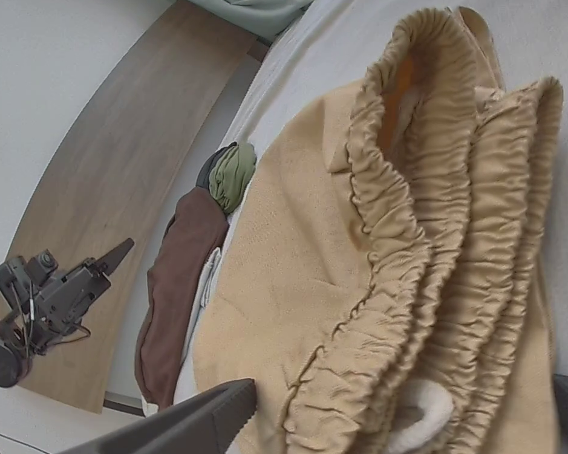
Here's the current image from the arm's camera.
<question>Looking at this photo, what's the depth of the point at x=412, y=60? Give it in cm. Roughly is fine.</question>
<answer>Approximately 9cm.</answer>
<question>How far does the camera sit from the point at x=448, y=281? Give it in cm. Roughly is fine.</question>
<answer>It's about 8cm away.</answer>
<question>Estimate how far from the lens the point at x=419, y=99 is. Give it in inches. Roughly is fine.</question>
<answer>Its depth is about 4in.</answer>
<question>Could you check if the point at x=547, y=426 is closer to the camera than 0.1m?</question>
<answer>Yes</answer>
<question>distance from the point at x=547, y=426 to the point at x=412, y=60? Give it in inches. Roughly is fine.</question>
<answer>Around 5in.</answer>
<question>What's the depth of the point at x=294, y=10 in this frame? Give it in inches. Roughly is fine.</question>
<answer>Depth: 43in.</answer>
